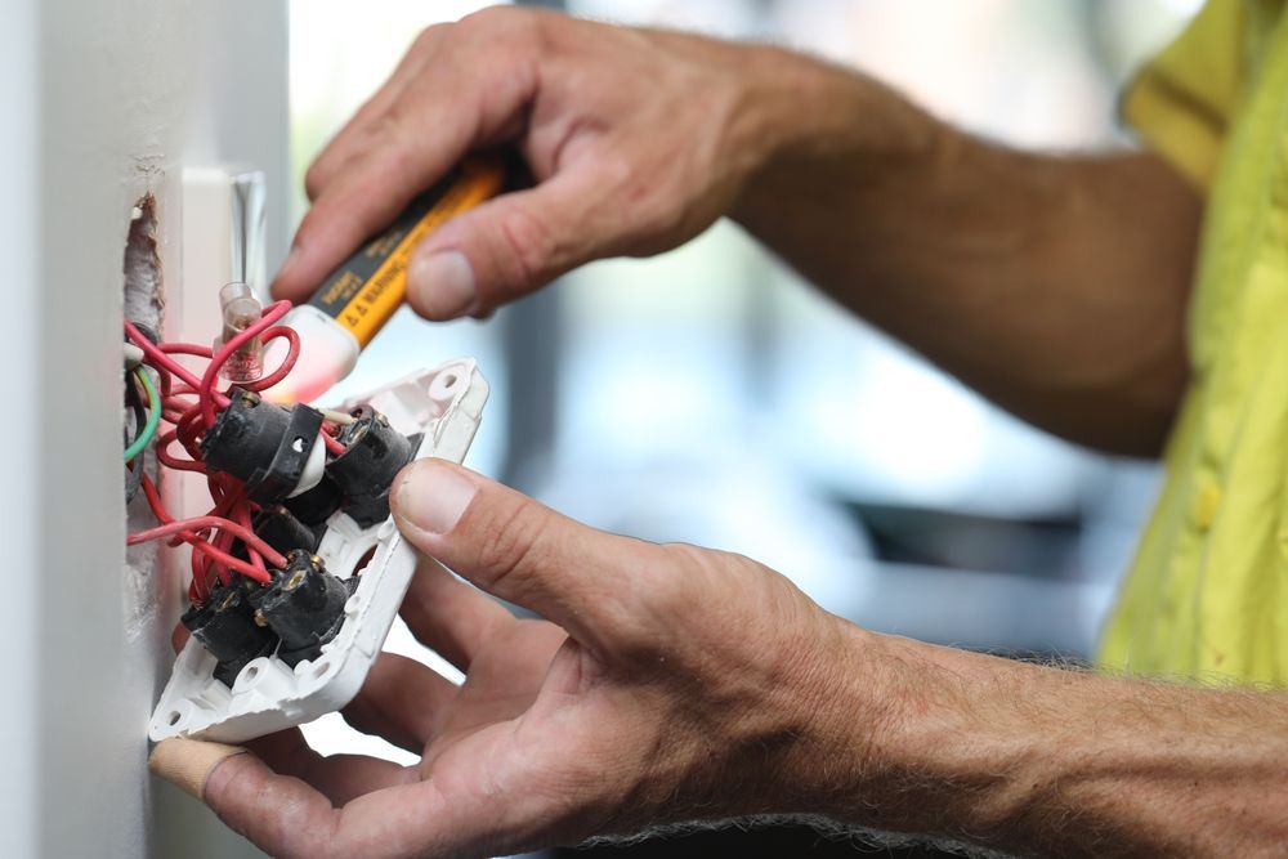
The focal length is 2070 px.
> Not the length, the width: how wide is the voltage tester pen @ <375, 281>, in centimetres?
It's about 2.1 centimetres across.
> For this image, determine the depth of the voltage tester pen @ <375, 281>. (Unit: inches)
That's 24.4 inches.
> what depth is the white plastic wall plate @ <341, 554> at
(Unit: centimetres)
Somewhere near 52.7 centimetres.
